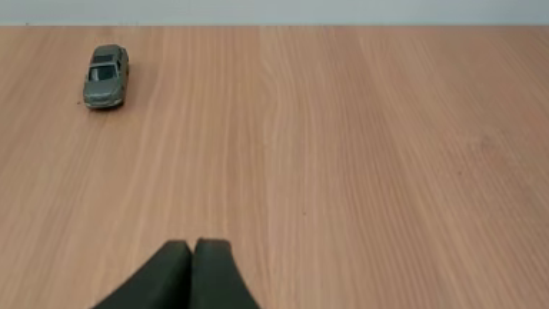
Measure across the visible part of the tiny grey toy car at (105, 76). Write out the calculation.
Physical span ≈ 2.7 cm
Edges: (88, 73), (127, 81)
Span in pixels = √((127 - 88)² + (81 - 73)²) = 40 px
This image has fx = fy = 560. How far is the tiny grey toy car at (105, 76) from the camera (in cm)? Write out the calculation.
Distance = focal length × physical span / span in pixels = 560 × 2.7 / 40 = 37.8 cm
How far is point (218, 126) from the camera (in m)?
0.366
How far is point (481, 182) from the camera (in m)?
0.324
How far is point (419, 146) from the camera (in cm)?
35.0
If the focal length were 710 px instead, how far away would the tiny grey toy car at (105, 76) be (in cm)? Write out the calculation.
Distance = focal length × physical span / span in pixels = 710 × 2.7 / 40 = 47.9 cm
